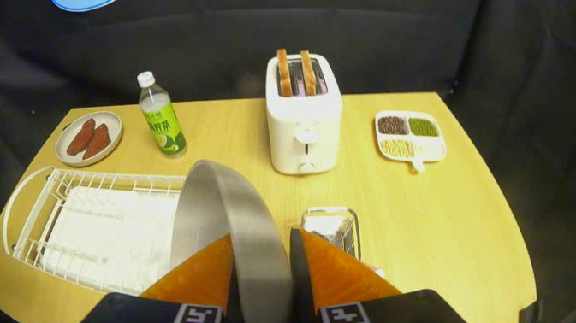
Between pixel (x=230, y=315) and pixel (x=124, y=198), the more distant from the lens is pixel (x=124, y=198).
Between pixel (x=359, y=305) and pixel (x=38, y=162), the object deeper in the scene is pixel (x=38, y=162).
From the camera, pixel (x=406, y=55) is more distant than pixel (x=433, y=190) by 261 mm.
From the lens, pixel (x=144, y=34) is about 557 mm away.
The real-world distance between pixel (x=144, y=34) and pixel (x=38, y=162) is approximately 477 mm.
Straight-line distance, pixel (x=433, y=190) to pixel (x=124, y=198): 568 mm.
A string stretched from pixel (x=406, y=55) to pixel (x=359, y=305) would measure 842 mm.
